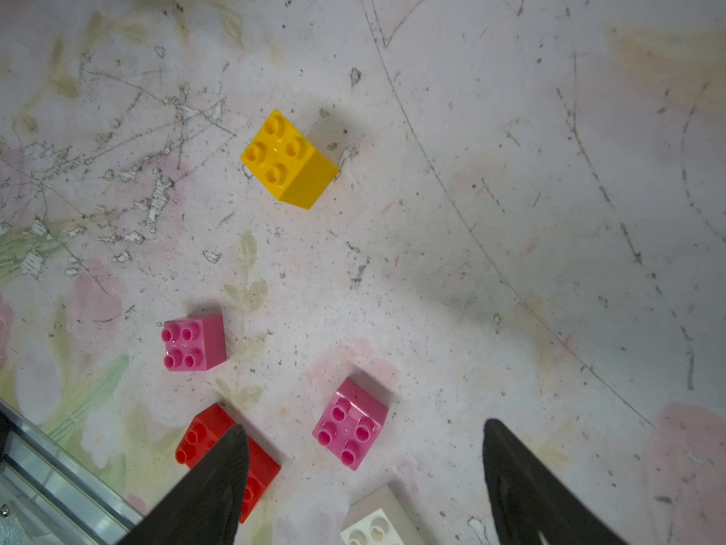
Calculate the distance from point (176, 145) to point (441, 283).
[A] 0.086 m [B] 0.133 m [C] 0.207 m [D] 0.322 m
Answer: [C] 0.207 m
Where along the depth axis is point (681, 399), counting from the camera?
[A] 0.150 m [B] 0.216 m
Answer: [A] 0.150 m
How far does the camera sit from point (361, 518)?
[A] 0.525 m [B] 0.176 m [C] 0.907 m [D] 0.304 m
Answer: [B] 0.176 m
